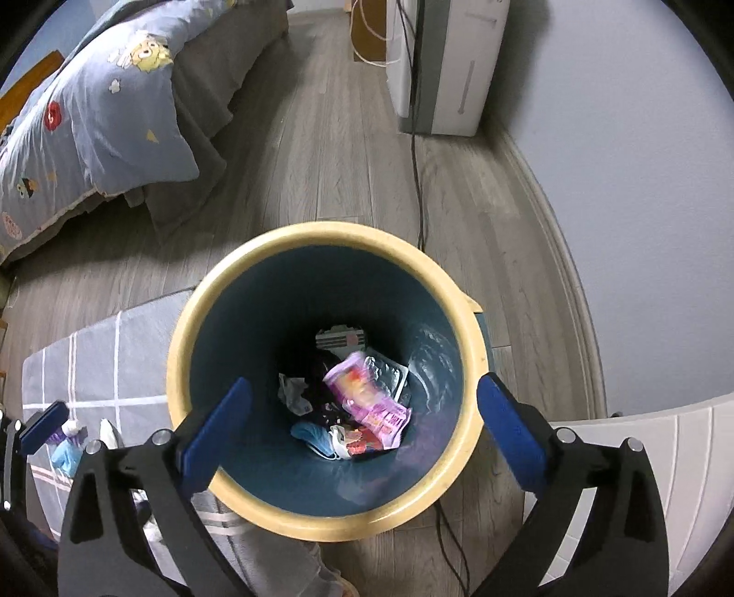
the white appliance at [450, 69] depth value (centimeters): 48.6
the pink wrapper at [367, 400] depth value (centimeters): 32.7
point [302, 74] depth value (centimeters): 88.7
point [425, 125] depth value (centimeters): 65.5
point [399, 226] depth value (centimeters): 56.2
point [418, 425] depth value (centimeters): 29.6
